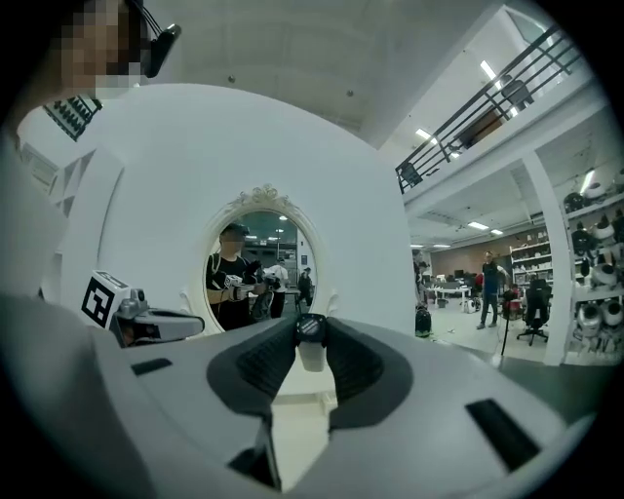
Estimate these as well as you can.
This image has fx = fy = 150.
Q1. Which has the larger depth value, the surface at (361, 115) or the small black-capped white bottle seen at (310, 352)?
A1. Looks like the surface at (361, 115).

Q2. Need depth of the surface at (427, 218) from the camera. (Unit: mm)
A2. Maybe 2929 mm.

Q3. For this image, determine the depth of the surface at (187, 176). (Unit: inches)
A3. Its depth is about 19.4 in.

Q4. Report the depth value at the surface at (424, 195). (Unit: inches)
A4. Somewhere near 92.3 in.

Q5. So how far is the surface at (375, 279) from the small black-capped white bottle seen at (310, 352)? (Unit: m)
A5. I get 0.653 m.

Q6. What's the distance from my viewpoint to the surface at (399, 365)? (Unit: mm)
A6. I'd say 44 mm.

